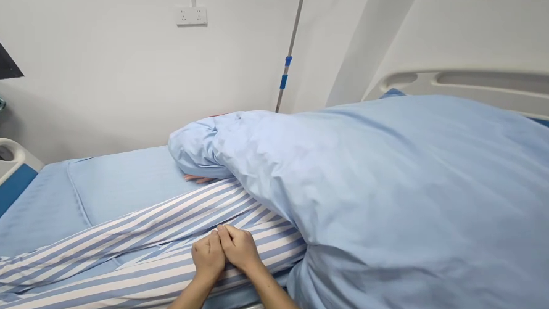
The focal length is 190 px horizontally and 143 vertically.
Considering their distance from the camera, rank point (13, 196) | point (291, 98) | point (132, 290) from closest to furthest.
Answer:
point (132, 290) → point (13, 196) → point (291, 98)

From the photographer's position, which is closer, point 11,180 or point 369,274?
point 369,274

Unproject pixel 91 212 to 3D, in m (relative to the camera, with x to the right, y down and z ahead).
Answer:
(-0.618, 0.265, 0.486)

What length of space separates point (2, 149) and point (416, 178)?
76.83 inches

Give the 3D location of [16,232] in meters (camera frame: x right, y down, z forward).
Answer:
(-0.771, 0.318, 0.345)

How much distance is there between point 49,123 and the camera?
0.88m

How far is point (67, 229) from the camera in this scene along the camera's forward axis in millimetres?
407

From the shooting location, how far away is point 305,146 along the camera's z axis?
420 mm

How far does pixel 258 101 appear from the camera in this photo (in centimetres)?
149.7

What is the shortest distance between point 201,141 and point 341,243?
46.5 cm

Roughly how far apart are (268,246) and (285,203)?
13.8cm

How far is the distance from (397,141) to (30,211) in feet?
3.49

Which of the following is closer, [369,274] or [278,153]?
[369,274]

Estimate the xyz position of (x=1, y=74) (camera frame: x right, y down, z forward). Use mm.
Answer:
(-1402, -588, 631)

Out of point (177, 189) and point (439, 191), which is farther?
point (177, 189)

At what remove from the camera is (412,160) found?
1.251 ft

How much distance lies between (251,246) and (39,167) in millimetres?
1108

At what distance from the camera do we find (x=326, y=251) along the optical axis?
0.32 meters

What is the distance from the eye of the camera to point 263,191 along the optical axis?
1.317 ft

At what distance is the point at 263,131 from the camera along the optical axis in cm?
48.6

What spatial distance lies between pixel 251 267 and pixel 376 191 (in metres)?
0.26

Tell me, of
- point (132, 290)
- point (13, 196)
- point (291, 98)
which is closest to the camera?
point (132, 290)

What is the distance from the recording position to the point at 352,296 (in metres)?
0.30
